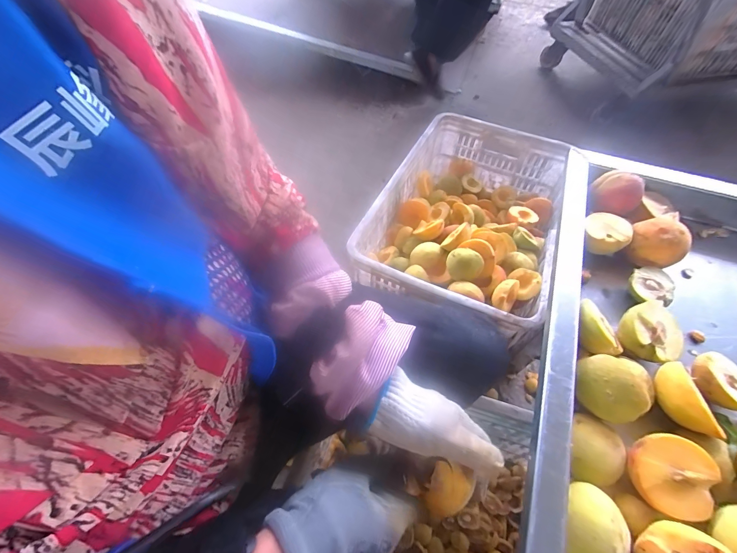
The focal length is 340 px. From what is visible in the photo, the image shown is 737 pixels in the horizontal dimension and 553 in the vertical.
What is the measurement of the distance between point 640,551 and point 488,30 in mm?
2389

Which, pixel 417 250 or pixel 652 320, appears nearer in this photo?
pixel 652 320

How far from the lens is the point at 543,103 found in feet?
5.058

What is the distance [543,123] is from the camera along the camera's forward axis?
58.10 inches

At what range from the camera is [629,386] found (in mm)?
293

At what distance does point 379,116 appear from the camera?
4.594ft

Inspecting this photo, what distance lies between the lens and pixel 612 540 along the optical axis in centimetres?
25.7

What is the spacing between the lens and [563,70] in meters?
1.562

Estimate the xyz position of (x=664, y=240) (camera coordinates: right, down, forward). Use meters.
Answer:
(0.351, -0.043, 0.399)

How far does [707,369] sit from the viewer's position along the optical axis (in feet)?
1.084

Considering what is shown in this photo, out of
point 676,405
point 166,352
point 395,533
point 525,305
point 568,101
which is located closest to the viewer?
point 166,352

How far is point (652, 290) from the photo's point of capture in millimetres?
392

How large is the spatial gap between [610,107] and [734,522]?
144.5 cm

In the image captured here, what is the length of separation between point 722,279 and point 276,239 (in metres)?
0.547

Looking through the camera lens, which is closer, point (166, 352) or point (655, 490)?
point (166, 352)

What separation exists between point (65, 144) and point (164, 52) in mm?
63

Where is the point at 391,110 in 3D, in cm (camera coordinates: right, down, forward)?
(9.5, -68.5, 139.0)

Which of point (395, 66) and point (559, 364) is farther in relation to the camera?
point (395, 66)

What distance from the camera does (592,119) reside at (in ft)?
4.375

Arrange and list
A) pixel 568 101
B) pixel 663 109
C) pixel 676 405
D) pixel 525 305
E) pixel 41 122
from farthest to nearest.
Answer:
pixel 568 101
pixel 663 109
pixel 525 305
pixel 676 405
pixel 41 122

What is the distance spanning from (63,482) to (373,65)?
5.611ft

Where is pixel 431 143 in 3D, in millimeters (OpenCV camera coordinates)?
(155, -326, 823)

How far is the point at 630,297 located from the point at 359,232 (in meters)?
0.414
